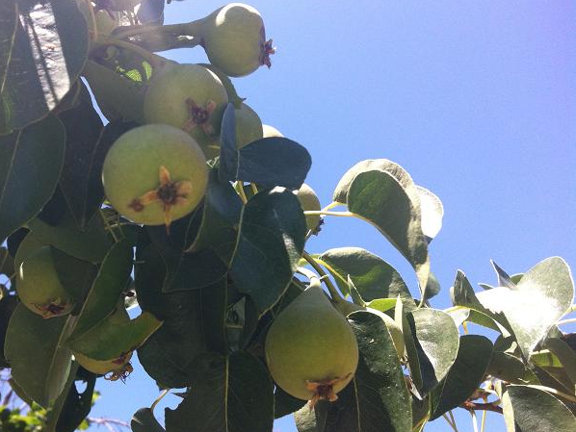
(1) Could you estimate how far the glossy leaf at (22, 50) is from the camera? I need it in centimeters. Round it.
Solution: Roughly 39 centimeters.
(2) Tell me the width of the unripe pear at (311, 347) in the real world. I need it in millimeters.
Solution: Roughly 38 millimeters.
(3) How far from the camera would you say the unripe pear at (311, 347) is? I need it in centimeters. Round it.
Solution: Roughly 40 centimeters.
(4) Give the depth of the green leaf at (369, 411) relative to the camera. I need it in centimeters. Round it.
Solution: Roughly 43 centimeters.
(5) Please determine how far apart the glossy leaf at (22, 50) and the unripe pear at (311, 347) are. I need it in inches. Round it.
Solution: Roughly 7 inches.
